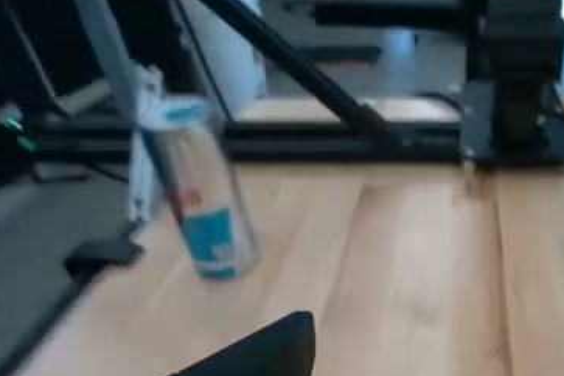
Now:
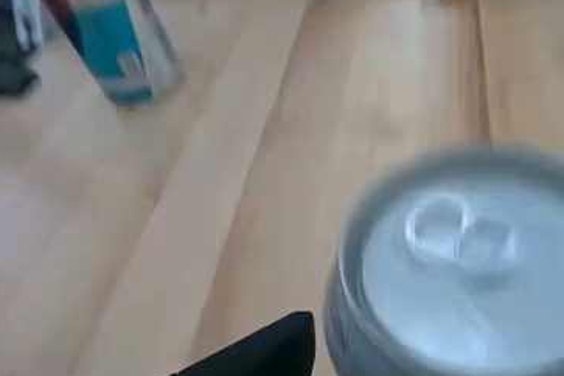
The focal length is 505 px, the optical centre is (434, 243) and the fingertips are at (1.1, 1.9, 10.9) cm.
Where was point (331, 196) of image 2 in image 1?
[377, 372]
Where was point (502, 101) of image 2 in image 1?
[517, 294]
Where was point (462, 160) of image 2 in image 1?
out of view
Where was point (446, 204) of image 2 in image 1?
out of view
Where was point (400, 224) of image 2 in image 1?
out of view
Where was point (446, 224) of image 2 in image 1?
out of view
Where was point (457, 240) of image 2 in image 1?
out of view
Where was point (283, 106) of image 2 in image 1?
[340, 287]
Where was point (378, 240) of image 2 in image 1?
out of view
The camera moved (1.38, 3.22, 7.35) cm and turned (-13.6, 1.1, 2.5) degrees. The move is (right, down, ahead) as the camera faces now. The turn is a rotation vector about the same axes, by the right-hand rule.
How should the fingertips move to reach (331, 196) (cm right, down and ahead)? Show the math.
In image 1: (377, 372)
Lens distortion: small
Corrected for the turn = (377, 372) rotated by (13.6, -1.1, -2.5) degrees = (372, 252)
Shift in y = 252 - 196 = 56 px
Pixels from centre = 252 - 243 = 9 px
Depth = (focal length * move down - pixels from centre * move ahead) / shift = (505 * 3.22 - 9 * 7.35) / 56 = (1626.1 - 66.15) / 56 = 1559.95 / 56 = 27.9 cm
Right of the camera = (x - centre x) * depth / focal length = (331 - 434) * 27.9 / 505 = -5.7 cm
Down from the camera = (y - centre y) * depth / focal length = (196 - 243) * 27.9 / 505 = -2.6 cm
Offset = (right, down, depth) - fingertips = (-5.7, -2.6, 27.9) - (1.1, 1.9, 10.9) = (-6.8, -4.5, 17.0) cm
If I closed now, would that point be between the fingertips? no
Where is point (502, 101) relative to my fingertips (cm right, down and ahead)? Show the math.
In image 1: (517, 294)
Lens distortion: small
Corrected for the turn = (517, 294) rotated by (13.6, -1.1, -2.5) degrees = (507, 170)
Shift in y = 170 - 101 = 69 px
Pixels from centre = 170 - 243 = -73 px
Depth = (focal length * move down - pixels from centre * move ahead) / shift = (505 * 3.22 - (-73) * 7.35) / 69 = (1626.1 - (-536.55)) / 69 = 2162.65 / 69 = 31.3 cm
Right of the camera = (x - centre x) * depth / focal length = (502 - 434) * 31.3 / 505 = 4.2 cm
Down from the camera = (y - centre y) * depth / focal length = (101 - 243) * 31.3 / 505 = -8.8 cm
Offset = (right, down, depth) - fingertips = (4.2, -8.8, 31.3) - (1.1, 1.9, 10.9) = (3.1, -10.7, 20.4) cm
If I closed now, would that point be between the fingertips? no
